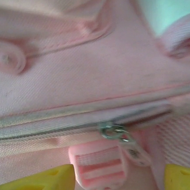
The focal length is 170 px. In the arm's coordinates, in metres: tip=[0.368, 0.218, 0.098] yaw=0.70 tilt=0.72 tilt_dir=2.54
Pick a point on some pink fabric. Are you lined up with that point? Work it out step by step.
Pink fabric: pixel (109, 80)
Where the gripper would land if lowered straight down: (122, 170)
Error right in the picture ≈ -0.008 m
Error up in the picture ≈ 0.055 m
Picture right, in the arm's axes = (cos(yaw), sin(yaw)) = (cos(0.70), sin(0.70)) = (0.765, 0.644)
Picture up, in the arm's axes = (-sin(yaw), cos(yaw)) = (-0.644, 0.765)
Move = error right * picture right + error up * picture up = -0.008 * (0.765, 0.644) + 0.055 * (-0.644, 0.765) = (-0.042, 0.037) m
Target = tip + move = (0.368, 0.218) + (-0.042, 0.037) = (0.326, 0.255) m
Distance to move = sqrt((-0.042)^2 + 0.037^2) = 0.056 m
Lined up (within 0.02 m)? 0.056 >= 0.02, so no
